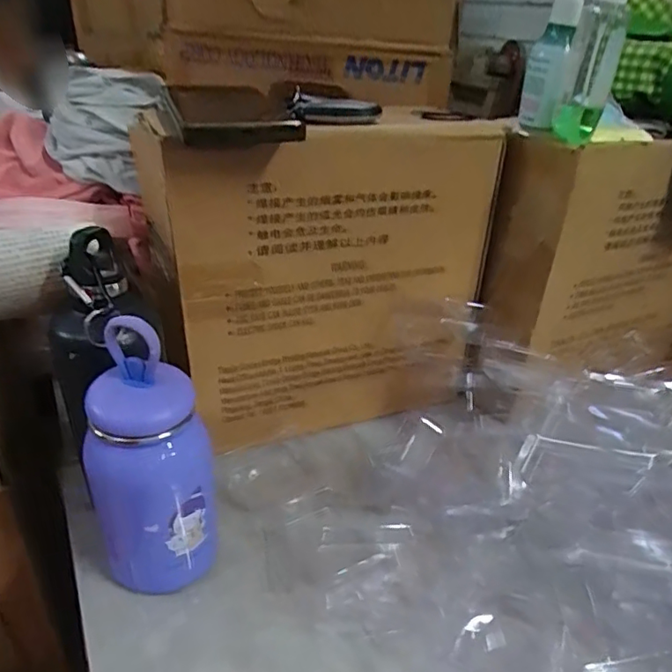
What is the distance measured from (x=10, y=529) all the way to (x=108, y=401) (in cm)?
26.3

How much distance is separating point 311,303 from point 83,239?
0.602ft

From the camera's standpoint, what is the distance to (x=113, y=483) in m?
0.335

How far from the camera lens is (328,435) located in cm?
54.2

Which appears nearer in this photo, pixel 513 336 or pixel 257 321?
pixel 257 321

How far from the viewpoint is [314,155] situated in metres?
0.420

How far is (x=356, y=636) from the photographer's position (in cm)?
35.1

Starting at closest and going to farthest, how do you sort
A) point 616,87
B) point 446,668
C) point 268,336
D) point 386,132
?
point 446,668
point 386,132
point 268,336
point 616,87

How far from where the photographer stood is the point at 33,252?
0.374m

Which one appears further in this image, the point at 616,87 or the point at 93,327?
the point at 616,87

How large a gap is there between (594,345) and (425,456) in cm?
24.7

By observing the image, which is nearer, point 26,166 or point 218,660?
point 218,660

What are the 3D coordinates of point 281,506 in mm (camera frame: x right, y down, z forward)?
(-44, 139, 446)

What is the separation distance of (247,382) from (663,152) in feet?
1.354

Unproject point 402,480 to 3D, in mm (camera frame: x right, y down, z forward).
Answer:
(57, 122, 459)

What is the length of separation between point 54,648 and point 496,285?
58.8cm

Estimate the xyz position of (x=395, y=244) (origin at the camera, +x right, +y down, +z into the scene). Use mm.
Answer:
(51, -78, 488)

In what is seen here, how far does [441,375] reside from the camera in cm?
57.3

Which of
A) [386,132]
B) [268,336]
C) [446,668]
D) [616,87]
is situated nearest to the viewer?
[446,668]

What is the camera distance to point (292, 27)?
0.684 metres

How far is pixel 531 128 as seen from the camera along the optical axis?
503 mm

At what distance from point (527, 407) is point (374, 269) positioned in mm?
195

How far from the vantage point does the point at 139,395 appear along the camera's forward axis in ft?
1.081
